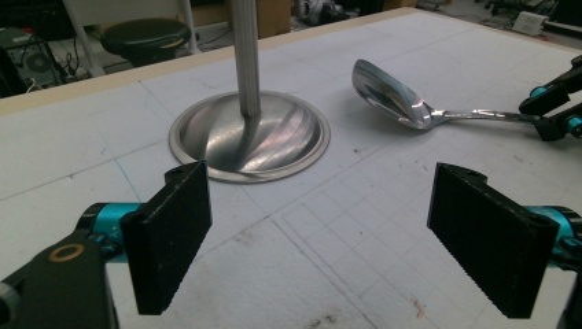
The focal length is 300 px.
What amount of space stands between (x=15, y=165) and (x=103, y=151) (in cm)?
6.2

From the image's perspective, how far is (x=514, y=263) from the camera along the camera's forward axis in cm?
6.8

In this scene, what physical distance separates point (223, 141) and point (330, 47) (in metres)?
0.30

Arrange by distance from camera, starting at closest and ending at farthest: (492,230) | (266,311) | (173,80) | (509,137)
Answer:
(492,230) < (266,311) < (509,137) < (173,80)

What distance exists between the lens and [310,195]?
221mm

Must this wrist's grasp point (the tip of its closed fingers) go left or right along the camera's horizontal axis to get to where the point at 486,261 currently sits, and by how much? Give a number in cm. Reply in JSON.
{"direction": "right", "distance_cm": 4.0}

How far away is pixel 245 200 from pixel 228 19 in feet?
8.51

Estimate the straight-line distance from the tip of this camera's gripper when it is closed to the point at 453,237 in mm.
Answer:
48

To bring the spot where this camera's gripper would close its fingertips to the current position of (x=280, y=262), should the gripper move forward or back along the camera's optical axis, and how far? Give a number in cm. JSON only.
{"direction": "forward", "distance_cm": 6.5}

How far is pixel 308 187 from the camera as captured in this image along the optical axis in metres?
0.23

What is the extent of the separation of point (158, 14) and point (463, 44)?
173.6cm

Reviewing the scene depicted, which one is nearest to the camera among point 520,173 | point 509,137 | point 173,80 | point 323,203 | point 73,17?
point 323,203

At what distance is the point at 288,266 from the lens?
176 mm

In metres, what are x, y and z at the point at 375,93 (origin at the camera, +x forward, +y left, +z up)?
(0.279, -0.080, 0.066)

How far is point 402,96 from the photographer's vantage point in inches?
10.78

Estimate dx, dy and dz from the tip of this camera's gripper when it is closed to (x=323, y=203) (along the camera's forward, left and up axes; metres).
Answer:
(0.103, -0.013, -0.022)

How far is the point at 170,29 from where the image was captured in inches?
43.10

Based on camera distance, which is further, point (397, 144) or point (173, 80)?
point (173, 80)

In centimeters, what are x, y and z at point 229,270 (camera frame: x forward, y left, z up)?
(17.2, 3.5, -6.2)

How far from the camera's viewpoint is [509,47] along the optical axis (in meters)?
0.51

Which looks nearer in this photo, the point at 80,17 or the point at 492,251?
the point at 492,251

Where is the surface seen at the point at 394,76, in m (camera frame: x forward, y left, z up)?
(0.395, -0.140, 0.117)

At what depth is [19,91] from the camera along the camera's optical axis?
48.48 inches

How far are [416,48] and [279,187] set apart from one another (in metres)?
0.39

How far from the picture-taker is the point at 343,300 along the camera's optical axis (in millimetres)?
162

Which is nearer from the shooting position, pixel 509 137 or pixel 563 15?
pixel 509 137

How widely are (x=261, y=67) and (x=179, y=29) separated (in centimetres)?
88.1
